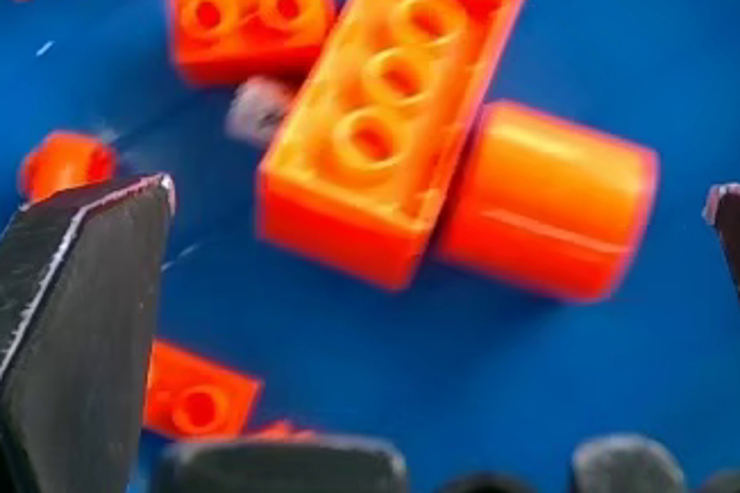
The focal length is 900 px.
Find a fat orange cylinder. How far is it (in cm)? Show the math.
Pixel: (550, 198)
Edges: (461, 175), (642, 237)
Span in the image = √((642 - 461)² + (237 - 175)²) = 191 px
Real span ≈ 3.3 cm
Distance from the camera = focal length · real span / span in the image = 900 · 3.3 / 191 = 15.5 cm
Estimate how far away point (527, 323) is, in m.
0.180
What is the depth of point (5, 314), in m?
0.066
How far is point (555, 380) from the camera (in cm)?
17.8
